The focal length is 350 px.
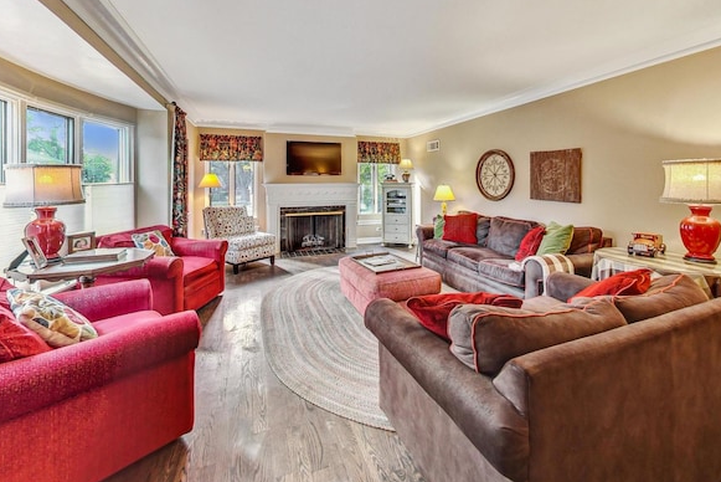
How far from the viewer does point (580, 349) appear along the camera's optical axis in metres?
1.08

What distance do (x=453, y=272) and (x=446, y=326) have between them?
3093 millimetres

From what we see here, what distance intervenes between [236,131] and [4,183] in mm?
4161

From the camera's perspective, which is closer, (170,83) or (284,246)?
(170,83)

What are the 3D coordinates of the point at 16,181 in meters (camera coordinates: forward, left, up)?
(2.12, 2.05, 0.35)

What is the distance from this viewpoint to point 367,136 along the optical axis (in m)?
7.34

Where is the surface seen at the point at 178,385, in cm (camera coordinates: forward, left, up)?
(172, 88, -70)

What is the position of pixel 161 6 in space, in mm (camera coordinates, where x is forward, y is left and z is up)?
(2313, 1317, 1556)

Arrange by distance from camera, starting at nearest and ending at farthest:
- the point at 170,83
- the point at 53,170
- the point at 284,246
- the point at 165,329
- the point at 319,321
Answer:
the point at 165,329, the point at 53,170, the point at 319,321, the point at 170,83, the point at 284,246

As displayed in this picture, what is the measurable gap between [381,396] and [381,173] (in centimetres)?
638

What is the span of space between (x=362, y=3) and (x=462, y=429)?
243 centimetres

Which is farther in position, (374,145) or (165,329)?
(374,145)

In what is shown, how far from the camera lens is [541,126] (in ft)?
13.6

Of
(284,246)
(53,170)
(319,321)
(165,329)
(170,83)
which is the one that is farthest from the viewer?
(284,246)

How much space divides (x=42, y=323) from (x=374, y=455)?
1554mm

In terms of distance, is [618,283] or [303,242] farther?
[303,242]

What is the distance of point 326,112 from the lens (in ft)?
17.9

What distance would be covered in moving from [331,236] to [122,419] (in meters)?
5.69

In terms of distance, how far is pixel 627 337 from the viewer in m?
1.17

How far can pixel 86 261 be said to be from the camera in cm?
242

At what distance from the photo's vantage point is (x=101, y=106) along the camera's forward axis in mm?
3692

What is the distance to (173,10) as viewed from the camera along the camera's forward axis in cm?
236

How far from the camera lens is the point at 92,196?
3646 millimetres
